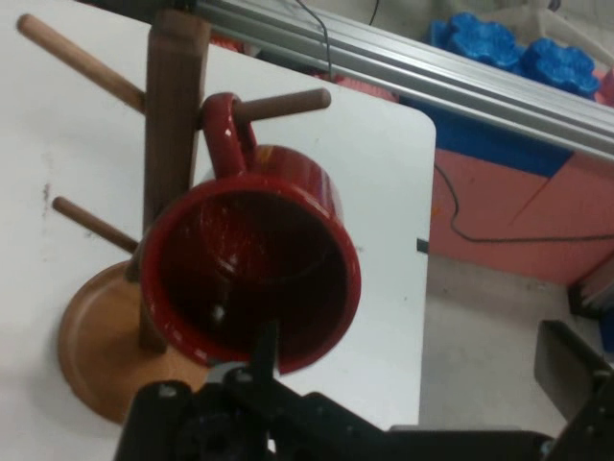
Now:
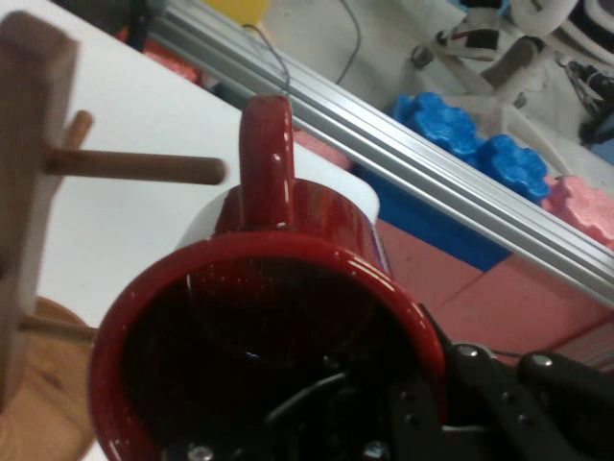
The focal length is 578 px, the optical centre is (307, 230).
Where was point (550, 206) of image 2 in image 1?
[603, 99]
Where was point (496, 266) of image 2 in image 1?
[560, 169]
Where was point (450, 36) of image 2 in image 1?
out of view
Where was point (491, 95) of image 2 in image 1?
[523, 4]
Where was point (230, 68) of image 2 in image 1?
[270, 34]
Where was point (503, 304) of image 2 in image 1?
[573, 205]
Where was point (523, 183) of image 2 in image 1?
[572, 82]
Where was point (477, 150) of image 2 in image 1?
[520, 58]
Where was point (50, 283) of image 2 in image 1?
hidden
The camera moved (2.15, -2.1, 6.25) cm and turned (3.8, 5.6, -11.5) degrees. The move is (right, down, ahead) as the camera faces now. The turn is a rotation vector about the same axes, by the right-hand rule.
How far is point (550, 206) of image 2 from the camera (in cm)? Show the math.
Same point in image 1: (603, 99)
Lens distortion: small
With the camera's turn undone = (603, 99) rotated by (-3.8, -5.6, 11.5) degrees = (548, 196)
Shift in y = 196 - 206 = -10 px
Pixels from centre = 196 - 230 = -34 px
Depth = (focal length * move down - pixels from centre * move ahead) / shift = (578 * (-2.1) - (-34) * 6.25) / (-10) = (-1213.8 - (-212.5)) / (-10) = -1001.3 / (-10) = 100.1 cm
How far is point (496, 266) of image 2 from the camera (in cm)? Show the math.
Same point in image 1: (560, 169)
Lens distortion: small
With the camera's turn undone = (560, 169) rotated by (-3.8, -5.6, 11.5) degrees = (498, 253)
Shift in y = 253 - 266 = -13 px
Pixels from centre = 253 - 230 = 23 px
Depth = (focal length * move down - pixels from centre * move ahead) / shift = (578 * (-2.1) - 23 * 6.25) / (-13) = (-1213.8 - 143.75) / (-13) = -1357.55 / (-13) = 104.4 cm
